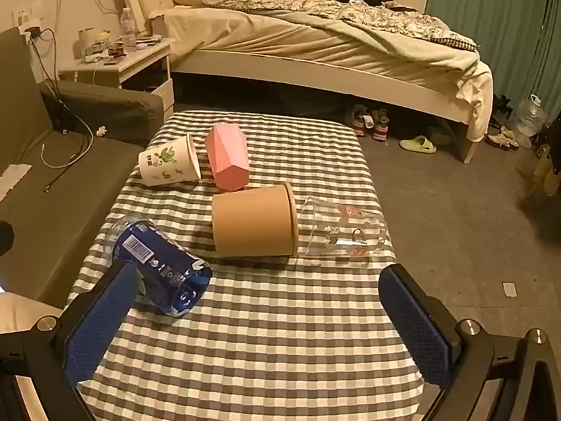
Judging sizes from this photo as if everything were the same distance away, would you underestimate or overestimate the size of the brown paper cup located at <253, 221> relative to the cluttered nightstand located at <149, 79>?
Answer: overestimate
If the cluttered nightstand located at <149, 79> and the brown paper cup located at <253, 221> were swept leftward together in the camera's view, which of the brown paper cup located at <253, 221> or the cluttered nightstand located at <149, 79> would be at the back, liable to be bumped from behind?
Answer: the brown paper cup
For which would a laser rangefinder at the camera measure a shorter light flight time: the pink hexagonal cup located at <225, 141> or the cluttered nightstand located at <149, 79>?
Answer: the pink hexagonal cup
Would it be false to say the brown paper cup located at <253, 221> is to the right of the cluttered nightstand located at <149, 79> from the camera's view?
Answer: no
